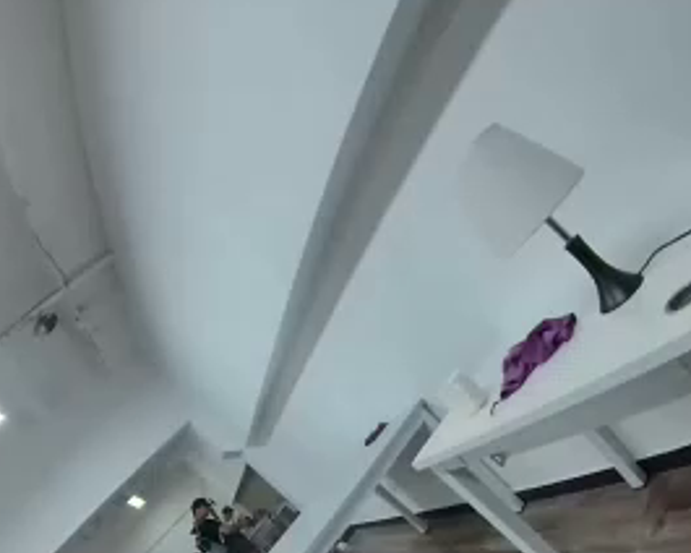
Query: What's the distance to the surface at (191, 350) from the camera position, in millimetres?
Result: The surface at (191, 350) sits about 2802 millimetres away.
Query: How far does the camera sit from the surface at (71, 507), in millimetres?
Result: Around 2646 millimetres.
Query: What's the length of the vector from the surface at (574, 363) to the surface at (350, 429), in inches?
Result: It comes to 73.0 inches.
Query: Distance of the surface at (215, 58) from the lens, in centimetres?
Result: Roughly 125.9 centimetres.
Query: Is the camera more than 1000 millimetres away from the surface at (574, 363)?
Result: no
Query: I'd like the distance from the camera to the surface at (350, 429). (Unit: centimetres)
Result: It's roughly 221.7 centimetres from the lens.
